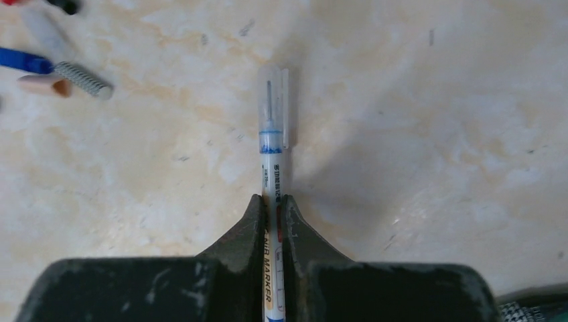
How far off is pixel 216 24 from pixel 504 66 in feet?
0.47

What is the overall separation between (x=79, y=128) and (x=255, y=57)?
129 mm

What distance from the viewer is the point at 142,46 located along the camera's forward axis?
0.559 feet

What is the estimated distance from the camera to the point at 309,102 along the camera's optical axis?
0.15 meters

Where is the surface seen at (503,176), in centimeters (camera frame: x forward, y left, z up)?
(13.0, -9.9, -0.6)

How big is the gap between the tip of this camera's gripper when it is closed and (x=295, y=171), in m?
0.02

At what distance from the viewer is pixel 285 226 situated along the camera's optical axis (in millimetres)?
102

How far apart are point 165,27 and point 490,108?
174mm

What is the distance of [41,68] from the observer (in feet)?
0.60

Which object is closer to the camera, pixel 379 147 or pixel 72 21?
pixel 379 147

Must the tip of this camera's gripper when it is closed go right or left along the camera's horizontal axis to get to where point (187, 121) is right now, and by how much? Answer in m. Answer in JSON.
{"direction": "left", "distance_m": 0.052}

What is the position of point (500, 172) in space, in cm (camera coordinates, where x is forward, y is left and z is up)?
(13.0, -9.8, -0.4)

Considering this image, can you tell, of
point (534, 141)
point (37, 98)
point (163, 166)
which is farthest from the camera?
point (37, 98)

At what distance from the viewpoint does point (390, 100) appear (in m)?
0.14

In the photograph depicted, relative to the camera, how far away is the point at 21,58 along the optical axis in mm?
181

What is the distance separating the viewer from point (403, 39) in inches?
5.29

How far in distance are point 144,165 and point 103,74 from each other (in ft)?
0.20

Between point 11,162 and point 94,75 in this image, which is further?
point 11,162

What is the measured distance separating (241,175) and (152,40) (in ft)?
0.31

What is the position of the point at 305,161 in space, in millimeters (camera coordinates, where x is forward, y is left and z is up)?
(152, -11, 1)

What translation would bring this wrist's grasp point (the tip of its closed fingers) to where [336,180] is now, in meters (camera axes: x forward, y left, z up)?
(0.000, -0.031, 0.012)

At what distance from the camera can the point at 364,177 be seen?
0.478ft

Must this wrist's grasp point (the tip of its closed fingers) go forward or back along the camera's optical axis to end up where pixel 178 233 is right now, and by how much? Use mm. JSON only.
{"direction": "forward", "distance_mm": 28}

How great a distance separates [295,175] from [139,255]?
0.12 m

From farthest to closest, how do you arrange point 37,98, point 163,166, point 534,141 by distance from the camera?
point 37,98 → point 163,166 → point 534,141

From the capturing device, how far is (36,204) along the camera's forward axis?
0.675 ft

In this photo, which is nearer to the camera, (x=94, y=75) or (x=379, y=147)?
(x=379, y=147)
